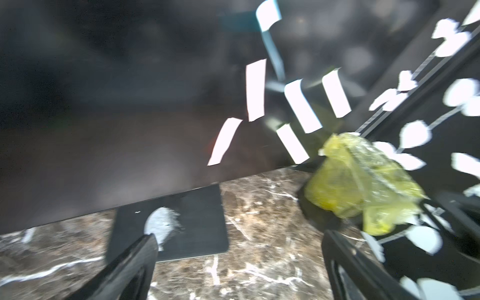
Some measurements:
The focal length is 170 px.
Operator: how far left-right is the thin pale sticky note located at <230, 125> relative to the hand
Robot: Maybe 0.008 m to the left.
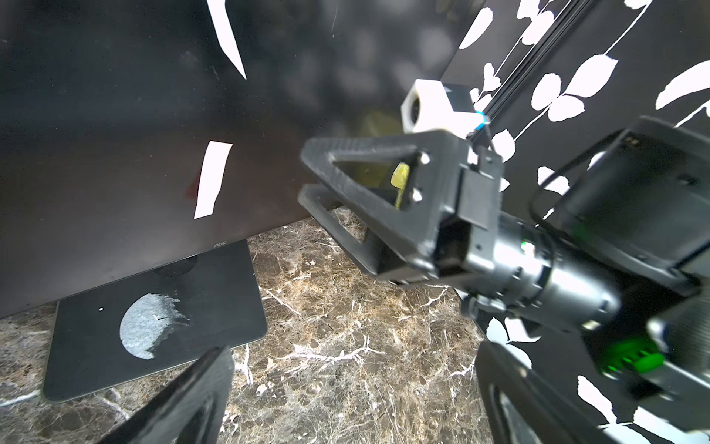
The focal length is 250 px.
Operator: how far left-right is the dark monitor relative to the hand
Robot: Maybe 0.133 m to the left.
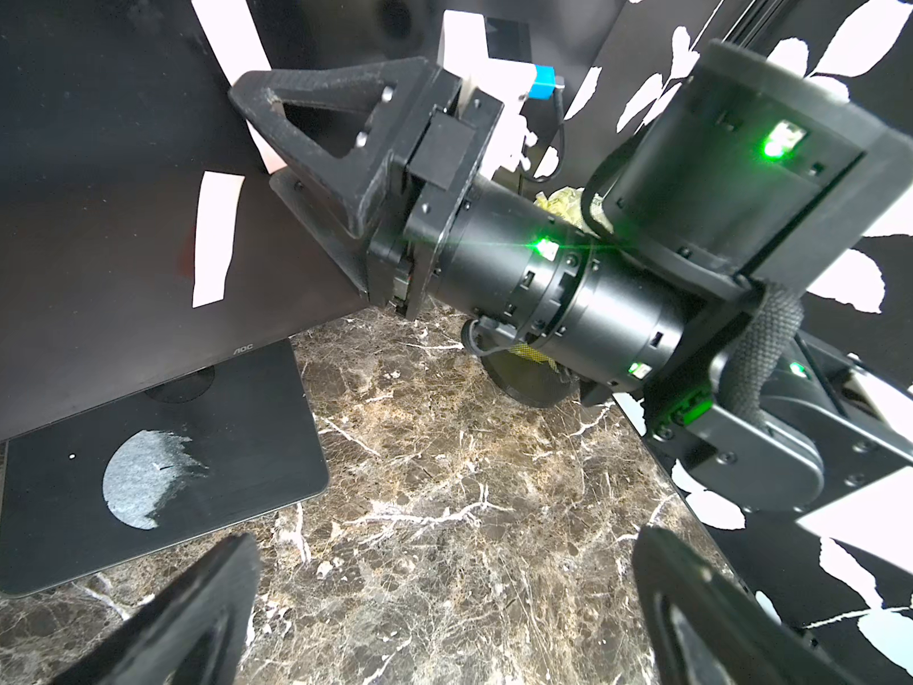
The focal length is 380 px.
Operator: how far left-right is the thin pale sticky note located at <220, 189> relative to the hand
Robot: Maybe 0.112 m to the left.
